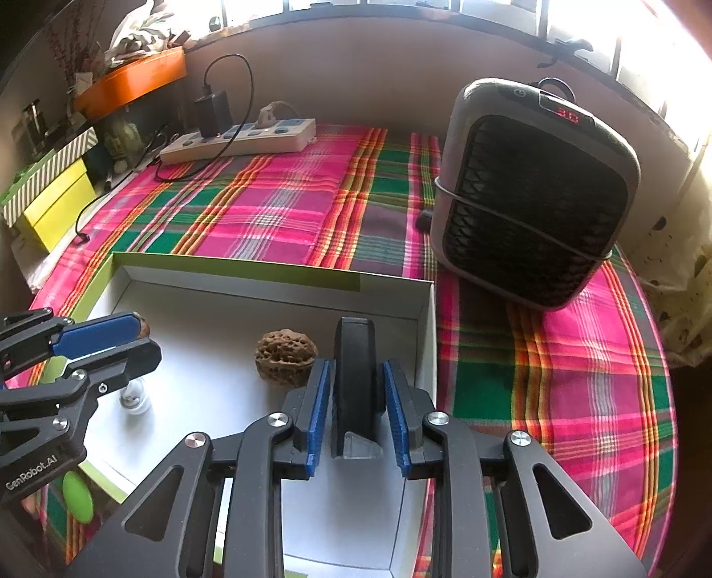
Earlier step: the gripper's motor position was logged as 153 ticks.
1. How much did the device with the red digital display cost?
Can't tell from the photo.
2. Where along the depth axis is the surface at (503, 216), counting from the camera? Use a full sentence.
From the look of it, the surface at (503, 216) is 125 mm from the camera.
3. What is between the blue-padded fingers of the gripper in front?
A black, elongated object is between the fingers.
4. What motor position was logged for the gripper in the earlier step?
153 ticks
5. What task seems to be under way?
Picking or placing small objects at a box.
